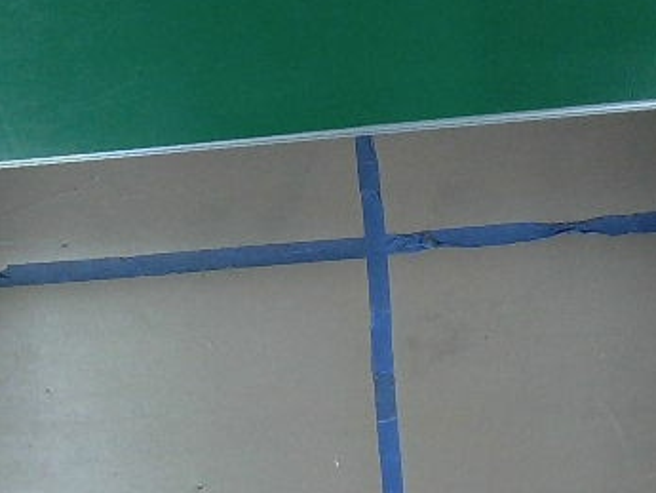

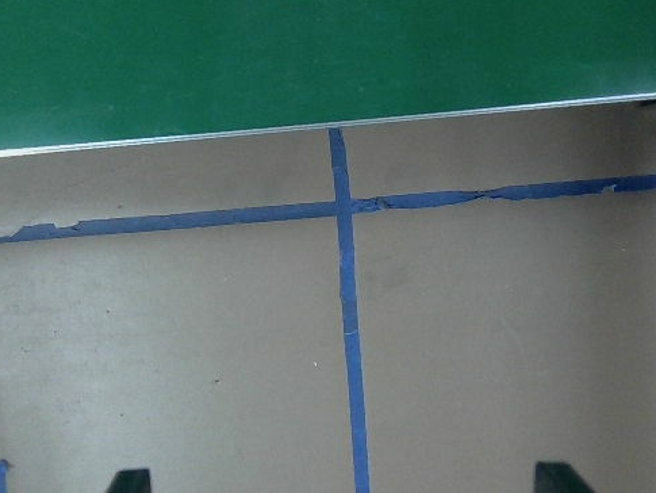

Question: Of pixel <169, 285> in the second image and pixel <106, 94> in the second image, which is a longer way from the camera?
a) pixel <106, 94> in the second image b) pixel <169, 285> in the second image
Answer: b

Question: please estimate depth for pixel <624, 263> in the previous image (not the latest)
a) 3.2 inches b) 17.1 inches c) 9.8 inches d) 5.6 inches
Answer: b

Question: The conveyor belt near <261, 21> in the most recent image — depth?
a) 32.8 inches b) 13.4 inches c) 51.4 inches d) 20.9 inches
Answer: b

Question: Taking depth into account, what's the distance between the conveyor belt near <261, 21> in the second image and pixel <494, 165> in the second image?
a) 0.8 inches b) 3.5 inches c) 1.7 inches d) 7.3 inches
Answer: d

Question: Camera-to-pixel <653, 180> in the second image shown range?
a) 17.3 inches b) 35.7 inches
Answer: a

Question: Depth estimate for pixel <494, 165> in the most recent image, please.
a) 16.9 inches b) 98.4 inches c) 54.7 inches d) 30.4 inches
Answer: a

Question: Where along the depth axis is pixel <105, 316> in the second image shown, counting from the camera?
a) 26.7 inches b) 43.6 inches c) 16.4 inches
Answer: c

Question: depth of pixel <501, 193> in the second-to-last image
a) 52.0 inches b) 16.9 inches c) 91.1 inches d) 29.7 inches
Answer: b

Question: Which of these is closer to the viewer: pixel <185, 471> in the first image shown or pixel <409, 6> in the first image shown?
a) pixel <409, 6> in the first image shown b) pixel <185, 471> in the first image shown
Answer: a

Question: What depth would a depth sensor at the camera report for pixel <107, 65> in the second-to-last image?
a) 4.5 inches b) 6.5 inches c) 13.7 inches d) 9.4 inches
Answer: c

